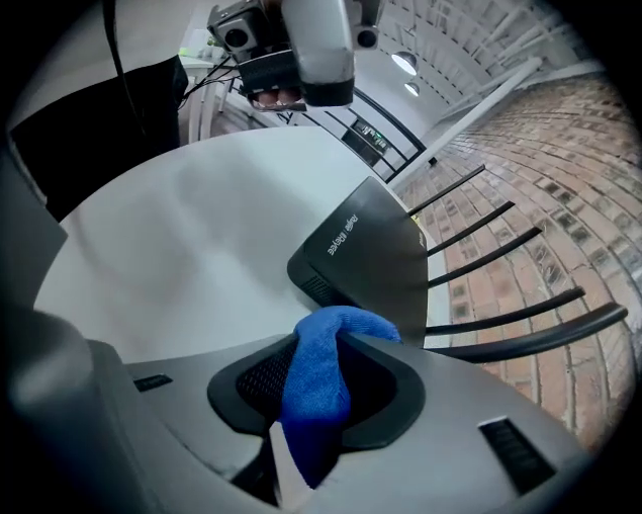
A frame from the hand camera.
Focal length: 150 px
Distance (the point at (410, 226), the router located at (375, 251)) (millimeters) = 158
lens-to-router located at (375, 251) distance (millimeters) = 173
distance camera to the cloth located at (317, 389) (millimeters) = 73
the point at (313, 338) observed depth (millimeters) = 92
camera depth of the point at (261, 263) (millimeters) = 147
